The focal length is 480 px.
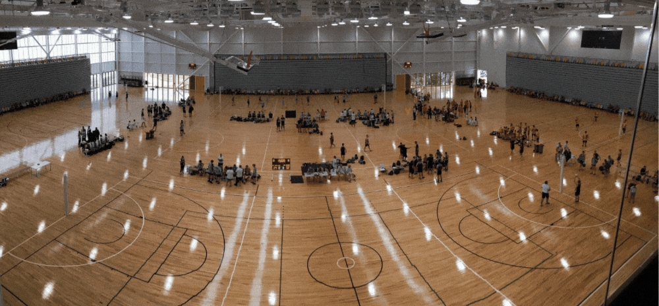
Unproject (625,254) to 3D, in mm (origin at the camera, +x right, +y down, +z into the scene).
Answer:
(3133, 1070, 5113)

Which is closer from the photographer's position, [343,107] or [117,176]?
[117,176]

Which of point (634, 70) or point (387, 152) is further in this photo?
point (634, 70)

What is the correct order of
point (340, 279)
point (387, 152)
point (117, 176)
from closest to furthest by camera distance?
point (340, 279) → point (117, 176) → point (387, 152)

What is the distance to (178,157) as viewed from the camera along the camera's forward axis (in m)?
28.5

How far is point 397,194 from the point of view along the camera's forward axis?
22.3 m

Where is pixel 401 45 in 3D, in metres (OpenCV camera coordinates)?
(8.43, -12.58, 56.47)

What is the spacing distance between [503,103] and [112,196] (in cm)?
3700

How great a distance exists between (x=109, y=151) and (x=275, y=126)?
12.5 meters

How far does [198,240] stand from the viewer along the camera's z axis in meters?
17.5

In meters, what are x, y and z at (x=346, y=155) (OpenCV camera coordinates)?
(1.01, 0.14, 29.05)

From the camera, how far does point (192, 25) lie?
50.5m

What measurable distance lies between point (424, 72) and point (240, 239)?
147 ft

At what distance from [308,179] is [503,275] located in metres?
11.8

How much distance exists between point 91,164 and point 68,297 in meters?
14.5

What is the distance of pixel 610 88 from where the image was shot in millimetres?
41656

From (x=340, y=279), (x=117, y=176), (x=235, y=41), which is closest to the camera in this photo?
(x=340, y=279)

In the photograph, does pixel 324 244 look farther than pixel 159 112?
No

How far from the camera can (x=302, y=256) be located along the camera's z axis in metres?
16.4

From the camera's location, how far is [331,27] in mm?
54719

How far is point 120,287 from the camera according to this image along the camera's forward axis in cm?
1434

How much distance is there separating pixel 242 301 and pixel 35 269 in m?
7.02

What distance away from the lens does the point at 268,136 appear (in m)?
34.2
